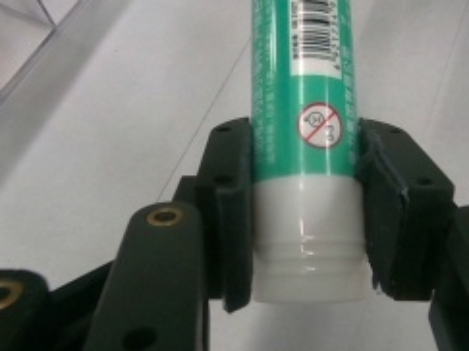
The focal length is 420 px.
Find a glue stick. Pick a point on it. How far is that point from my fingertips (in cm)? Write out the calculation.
Where the fingertips would meet: at (294, 176), depth: about 10.8 cm
Glue stick: at (307, 218), depth: about 7.6 cm
Ahead = object depth - fingertip depth = 7.6 - 10.8 = -3.2 cm
Right of the fingertips: about 0.1 cm
Down from the fingertips: about 0.9 cm
Total distance = sqrt(ahead^2 + right^2 + down^2) = sqrt((-3.2)^2 + 0.1^2 + 0.9^2) = 3.3 cm
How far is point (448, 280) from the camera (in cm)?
6.9
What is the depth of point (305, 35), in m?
0.08
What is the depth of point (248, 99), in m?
0.19
